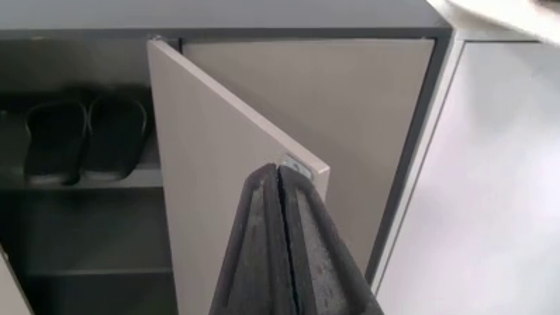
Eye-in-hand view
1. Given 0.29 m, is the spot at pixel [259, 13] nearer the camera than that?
No.
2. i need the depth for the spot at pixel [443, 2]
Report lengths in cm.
43.3 cm.
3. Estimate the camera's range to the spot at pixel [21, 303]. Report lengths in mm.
545 mm.
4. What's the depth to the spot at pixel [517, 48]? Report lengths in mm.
402 mm.
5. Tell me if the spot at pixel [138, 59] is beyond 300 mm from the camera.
Yes.
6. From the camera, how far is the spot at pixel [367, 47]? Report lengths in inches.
15.2 in.
